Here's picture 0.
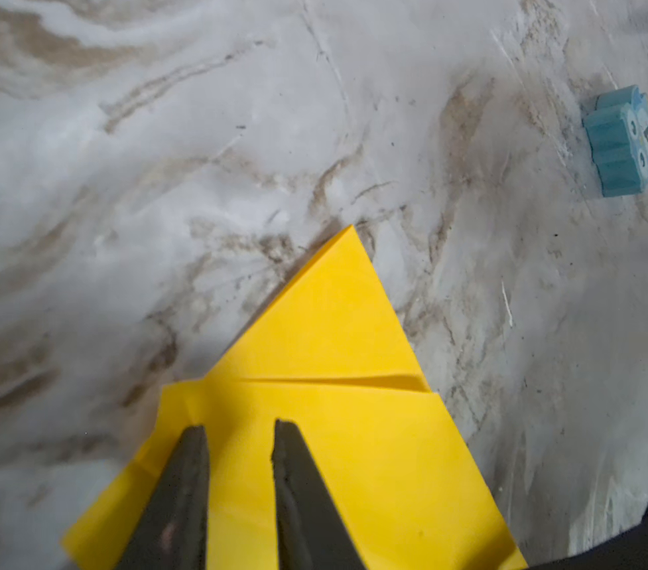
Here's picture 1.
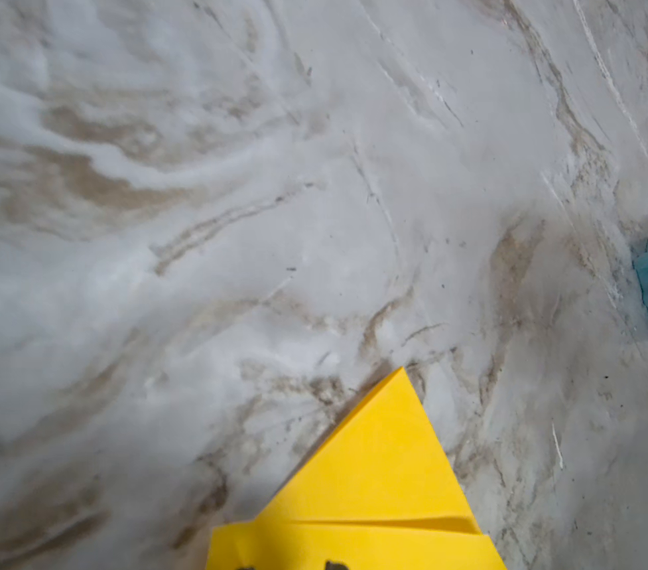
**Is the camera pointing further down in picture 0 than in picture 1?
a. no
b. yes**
b.

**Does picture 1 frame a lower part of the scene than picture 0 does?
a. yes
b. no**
b.

